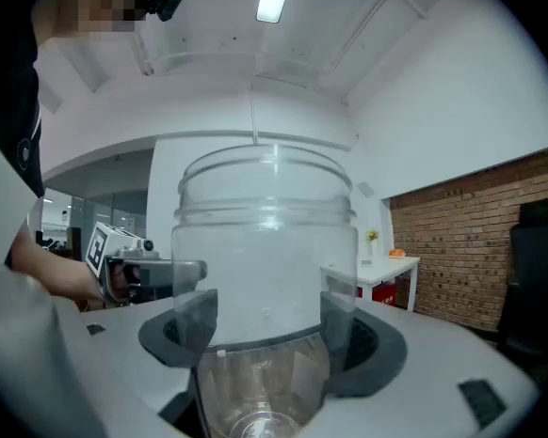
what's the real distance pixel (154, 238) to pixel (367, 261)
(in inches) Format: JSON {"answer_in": 74}
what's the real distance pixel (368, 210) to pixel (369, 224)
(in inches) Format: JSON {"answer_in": 7}
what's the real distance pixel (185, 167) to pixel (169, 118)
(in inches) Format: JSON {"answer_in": 25}
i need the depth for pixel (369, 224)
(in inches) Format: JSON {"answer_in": 62}
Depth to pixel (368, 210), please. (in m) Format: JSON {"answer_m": 1.59}
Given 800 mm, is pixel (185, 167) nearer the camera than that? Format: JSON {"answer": false}
